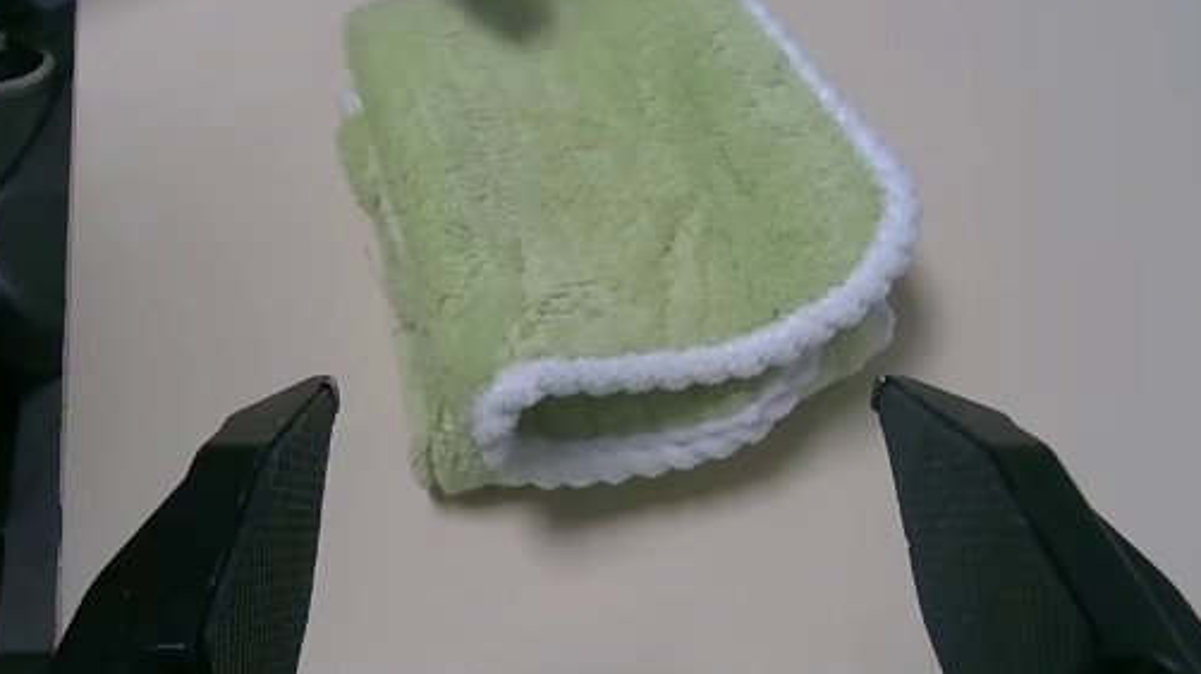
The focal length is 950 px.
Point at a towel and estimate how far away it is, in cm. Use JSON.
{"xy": [644, 230], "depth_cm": 23.7}
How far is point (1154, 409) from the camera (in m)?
0.213
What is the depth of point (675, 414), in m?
0.220
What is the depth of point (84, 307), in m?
0.278
